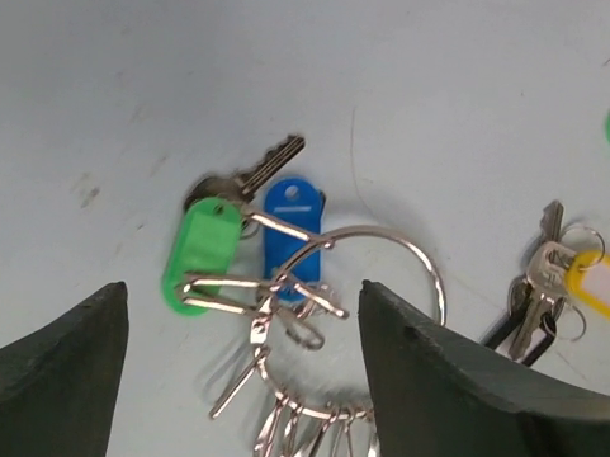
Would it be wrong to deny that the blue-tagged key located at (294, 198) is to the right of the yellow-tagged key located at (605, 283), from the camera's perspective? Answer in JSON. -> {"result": "no"}
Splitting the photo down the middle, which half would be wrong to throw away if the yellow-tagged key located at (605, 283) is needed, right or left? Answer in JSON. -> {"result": "right"}
